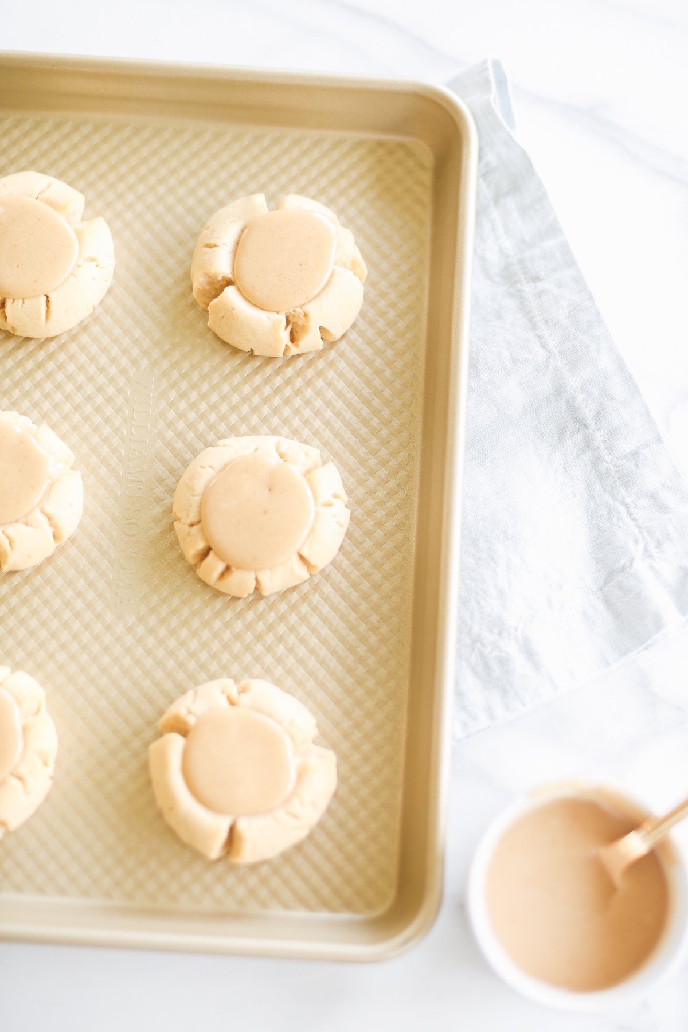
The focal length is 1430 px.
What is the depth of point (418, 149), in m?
0.54
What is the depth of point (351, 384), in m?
0.53
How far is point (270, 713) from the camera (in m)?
0.49
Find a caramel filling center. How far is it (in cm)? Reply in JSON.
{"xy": [257, 513], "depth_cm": 50.3}
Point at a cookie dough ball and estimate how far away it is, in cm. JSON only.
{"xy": [241, 771], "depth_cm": 48.6}
